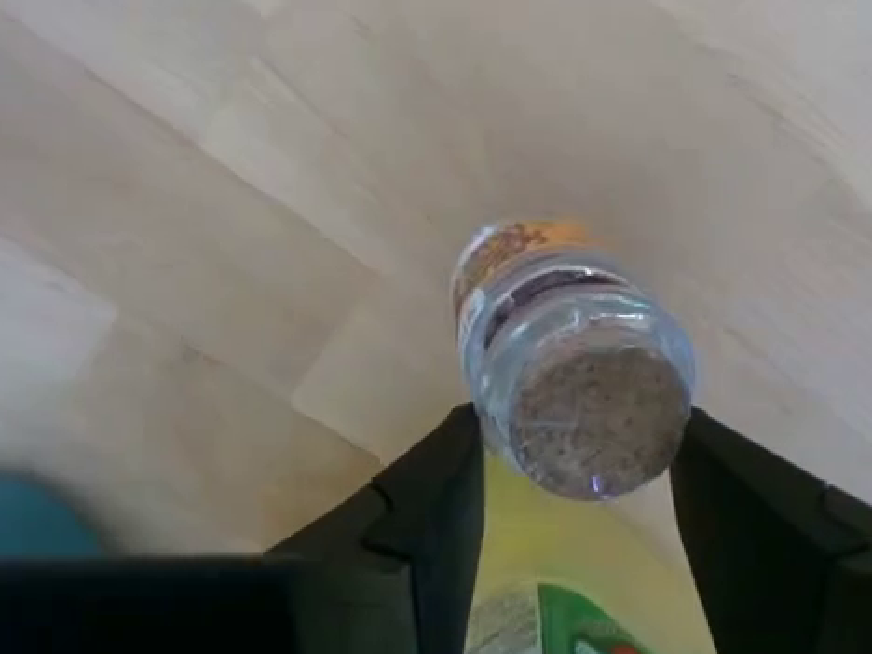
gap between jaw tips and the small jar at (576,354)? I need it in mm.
24 mm
